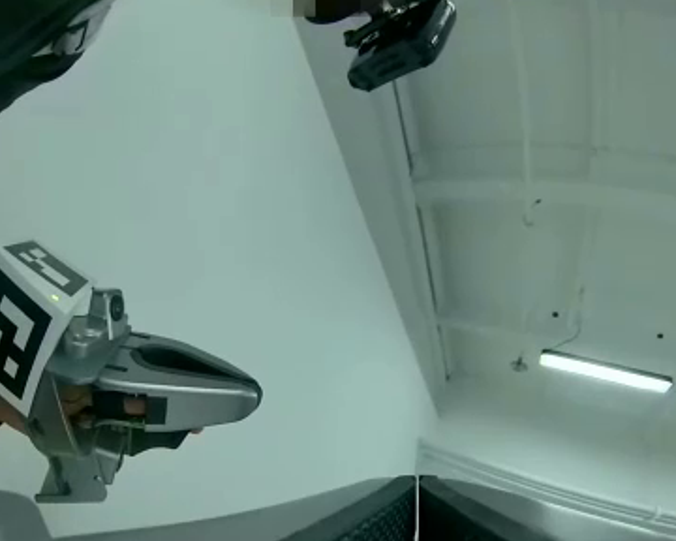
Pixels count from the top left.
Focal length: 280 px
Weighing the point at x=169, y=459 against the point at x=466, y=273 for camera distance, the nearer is the point at x=169, y=459.
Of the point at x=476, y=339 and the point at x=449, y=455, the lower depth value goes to the point at x=449, y=455.
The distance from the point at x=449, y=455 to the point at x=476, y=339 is 1.38 meters.
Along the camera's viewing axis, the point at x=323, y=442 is 1.48 meters out.
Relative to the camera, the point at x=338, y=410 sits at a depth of 1.59 meters.
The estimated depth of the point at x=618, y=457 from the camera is 1.55 meters.
